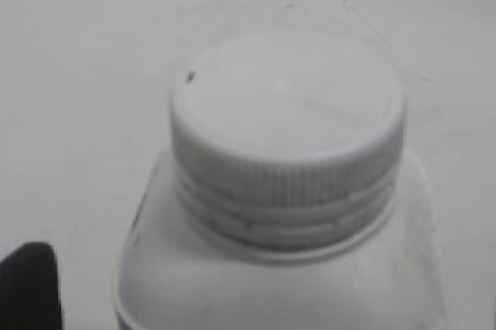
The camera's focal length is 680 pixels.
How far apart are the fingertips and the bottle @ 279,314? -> 1.3 cm
